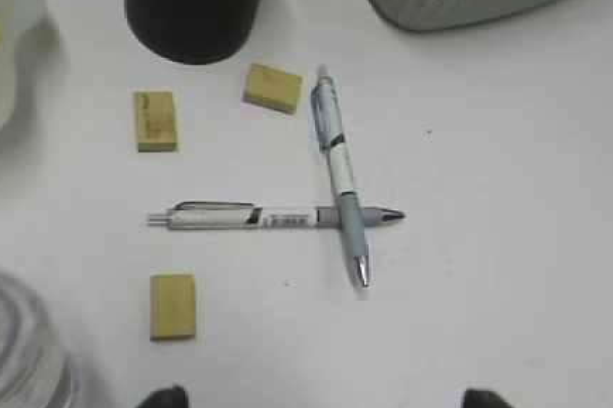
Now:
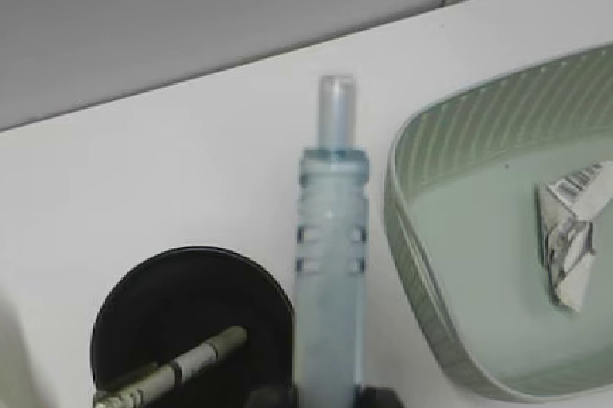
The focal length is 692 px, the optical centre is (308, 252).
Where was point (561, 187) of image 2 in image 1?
out of view
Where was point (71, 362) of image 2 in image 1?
out of view
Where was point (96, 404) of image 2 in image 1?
out of view
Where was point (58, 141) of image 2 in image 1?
out of view
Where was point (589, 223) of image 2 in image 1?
out of view
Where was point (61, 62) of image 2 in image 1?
out of view
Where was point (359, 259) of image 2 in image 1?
out of view
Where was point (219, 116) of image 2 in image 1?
out of view
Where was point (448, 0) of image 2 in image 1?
out of view
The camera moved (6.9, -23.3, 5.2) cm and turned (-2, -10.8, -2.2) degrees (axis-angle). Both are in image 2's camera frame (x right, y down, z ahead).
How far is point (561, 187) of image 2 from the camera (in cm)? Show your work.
In image 1: out of view, so can't triangulate
Depth ≈ 41.1 cm
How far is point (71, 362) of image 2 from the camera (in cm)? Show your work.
In image 1: out of view, so can't triangulate
Depth ≈ 37.3 cm
